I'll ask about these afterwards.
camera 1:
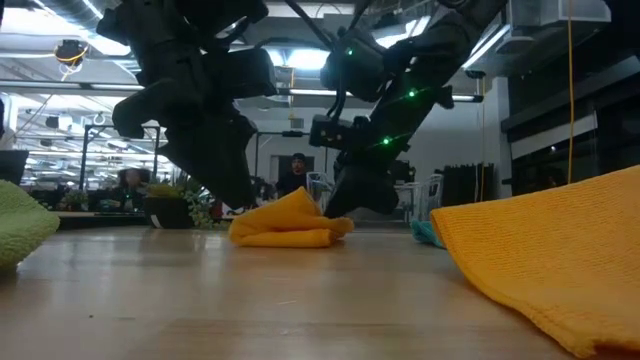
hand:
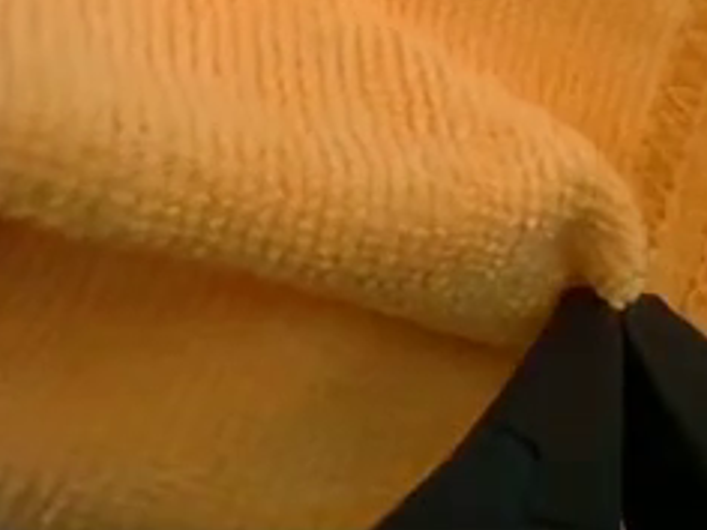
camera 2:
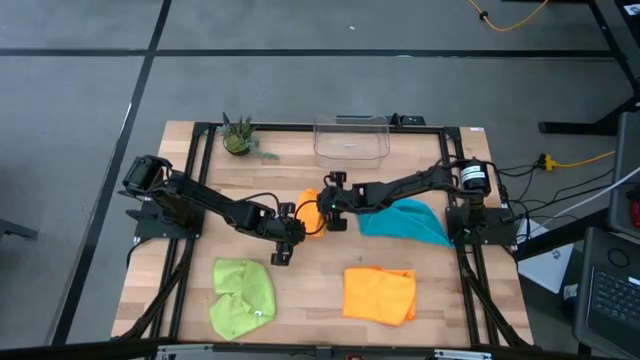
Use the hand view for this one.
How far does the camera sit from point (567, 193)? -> 103 mm.
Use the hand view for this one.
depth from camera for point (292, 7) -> 107 mm.
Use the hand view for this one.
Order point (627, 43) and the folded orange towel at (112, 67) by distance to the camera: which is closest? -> The folded orange towel at (112, 67).
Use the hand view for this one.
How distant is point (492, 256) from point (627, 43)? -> 39 mm.
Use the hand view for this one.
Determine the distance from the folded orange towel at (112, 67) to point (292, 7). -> 21 mm.
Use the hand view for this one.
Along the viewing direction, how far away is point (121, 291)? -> 107 mm.
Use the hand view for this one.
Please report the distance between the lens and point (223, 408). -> 109 mm.
